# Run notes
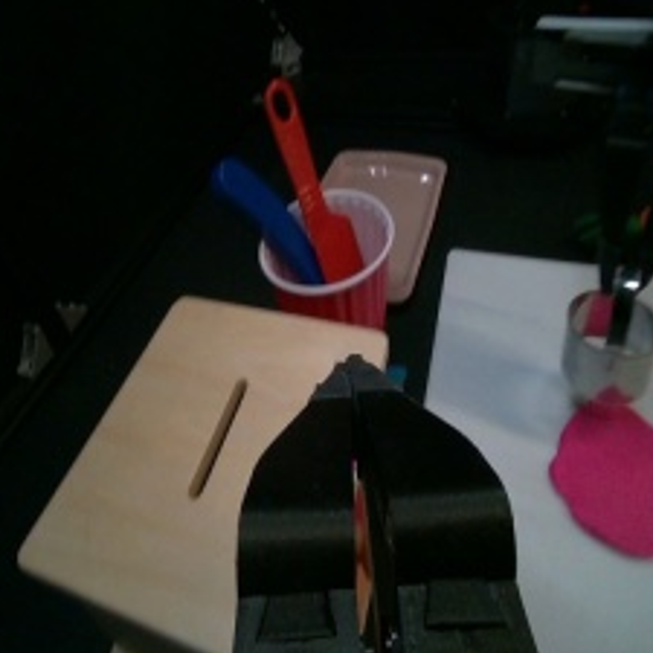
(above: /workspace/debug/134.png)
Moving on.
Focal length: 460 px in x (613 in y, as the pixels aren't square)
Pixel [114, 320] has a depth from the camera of 477 millimetres.
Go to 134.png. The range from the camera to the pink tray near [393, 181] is 560 millimetres.
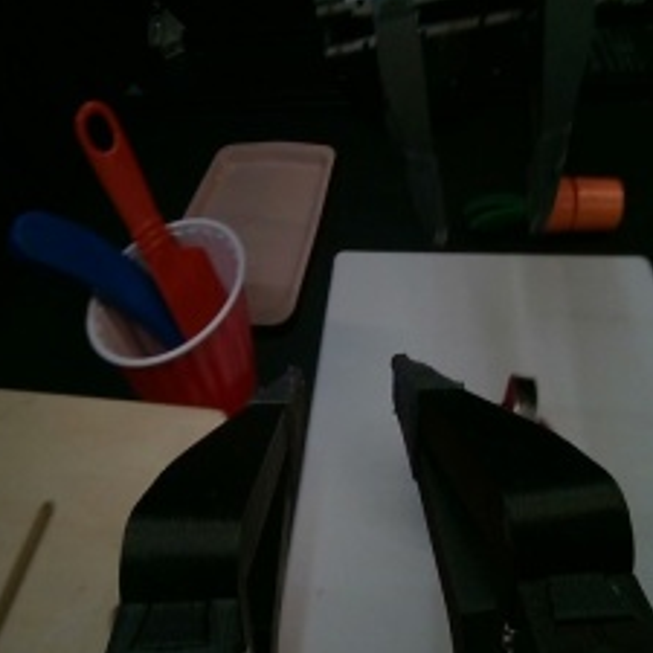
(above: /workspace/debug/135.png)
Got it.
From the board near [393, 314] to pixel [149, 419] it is 211 millimetres.
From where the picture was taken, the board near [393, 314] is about 374 millimetres away.
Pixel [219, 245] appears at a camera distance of 304 millimetres.
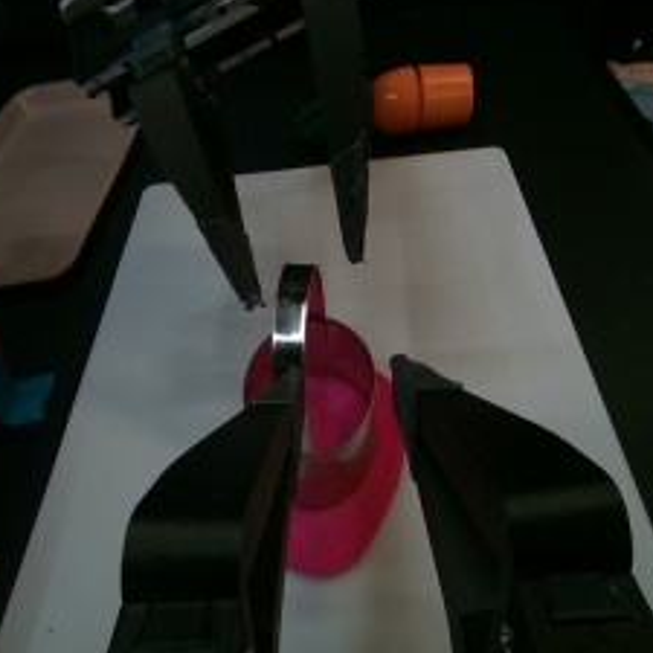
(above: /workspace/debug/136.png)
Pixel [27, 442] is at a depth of 225 millimetres.
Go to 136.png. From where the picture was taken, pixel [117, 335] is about 257 millimetres away.
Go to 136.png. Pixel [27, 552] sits 195 millimetres from the camera.
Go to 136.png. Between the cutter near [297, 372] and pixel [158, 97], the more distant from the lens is pixel [158, 97].
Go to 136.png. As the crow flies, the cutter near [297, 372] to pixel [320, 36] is 87 millimetres.
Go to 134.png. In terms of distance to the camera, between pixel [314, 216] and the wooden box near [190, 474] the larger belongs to pixel [314, 216].
